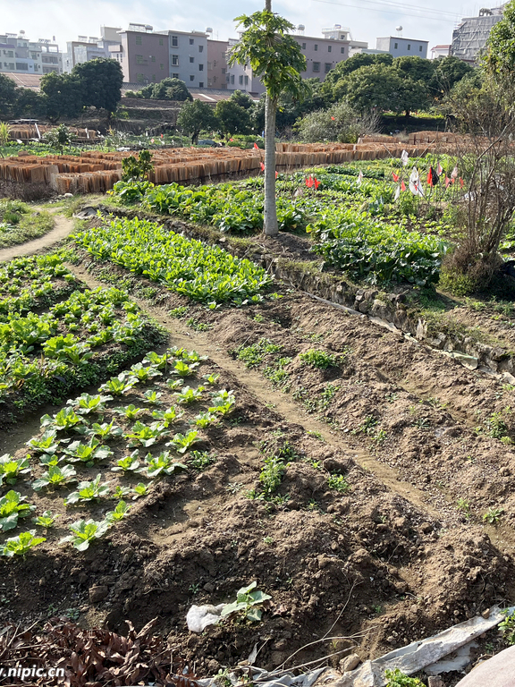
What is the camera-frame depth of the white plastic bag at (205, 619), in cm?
341.2
